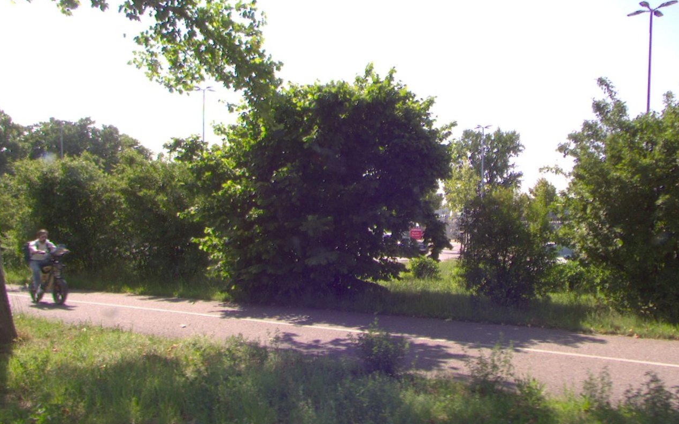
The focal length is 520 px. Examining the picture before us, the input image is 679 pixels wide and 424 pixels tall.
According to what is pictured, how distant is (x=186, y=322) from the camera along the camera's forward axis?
917 cm

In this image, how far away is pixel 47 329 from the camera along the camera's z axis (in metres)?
7.78

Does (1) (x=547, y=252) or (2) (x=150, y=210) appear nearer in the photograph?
(1) (x=547, y=252)

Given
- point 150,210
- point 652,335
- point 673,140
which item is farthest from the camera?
point 150,210

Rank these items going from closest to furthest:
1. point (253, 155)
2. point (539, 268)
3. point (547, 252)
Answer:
point (539, 268) < point (547, 252) < point (253, 155)

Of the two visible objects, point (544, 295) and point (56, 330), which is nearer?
point (56, 330)

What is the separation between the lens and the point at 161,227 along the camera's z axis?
614 inches

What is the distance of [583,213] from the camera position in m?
9.74

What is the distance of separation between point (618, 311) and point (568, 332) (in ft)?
5.58

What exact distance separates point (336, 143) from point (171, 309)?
4698 mm

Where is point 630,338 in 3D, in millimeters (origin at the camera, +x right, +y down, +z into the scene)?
(4271, 1790, 7373)

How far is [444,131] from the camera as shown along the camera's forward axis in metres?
13.4

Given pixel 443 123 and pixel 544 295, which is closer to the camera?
pixel 544 295

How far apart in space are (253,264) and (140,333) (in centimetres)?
468

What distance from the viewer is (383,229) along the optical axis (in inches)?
452

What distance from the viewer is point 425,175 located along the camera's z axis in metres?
11.5

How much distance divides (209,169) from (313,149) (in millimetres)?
3248

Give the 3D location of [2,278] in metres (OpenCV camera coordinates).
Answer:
(-4.03, 0.77, 6.55)

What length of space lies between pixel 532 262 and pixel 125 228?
13.2 meters

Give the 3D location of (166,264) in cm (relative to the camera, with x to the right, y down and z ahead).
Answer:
(-520, 154, 1613)

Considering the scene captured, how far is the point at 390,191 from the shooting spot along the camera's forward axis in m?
12.5

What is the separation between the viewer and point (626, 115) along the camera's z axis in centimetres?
943

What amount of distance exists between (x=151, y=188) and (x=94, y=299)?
4.63 m
